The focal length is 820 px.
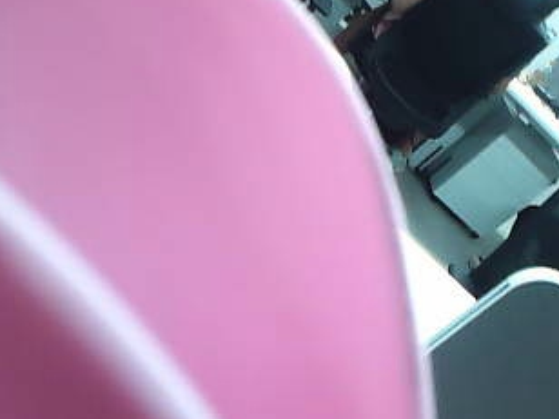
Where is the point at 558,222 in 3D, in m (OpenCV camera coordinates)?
(0.754, 0.036, 2.203)

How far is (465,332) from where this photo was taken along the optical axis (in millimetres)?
673

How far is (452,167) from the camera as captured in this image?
425.7 centimetres

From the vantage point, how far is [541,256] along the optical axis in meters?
2.251

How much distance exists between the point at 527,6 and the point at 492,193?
143.4cm

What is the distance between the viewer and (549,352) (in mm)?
674

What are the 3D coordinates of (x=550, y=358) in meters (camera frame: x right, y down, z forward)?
(0.221, 0.121, 0.676)

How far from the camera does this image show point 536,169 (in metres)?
4.164

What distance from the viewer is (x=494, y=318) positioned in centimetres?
66.4

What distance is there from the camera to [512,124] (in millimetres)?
4080

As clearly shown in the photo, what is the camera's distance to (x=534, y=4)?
2.983 metres

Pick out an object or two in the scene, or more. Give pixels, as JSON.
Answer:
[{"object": "watering can", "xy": [97, 271]}]
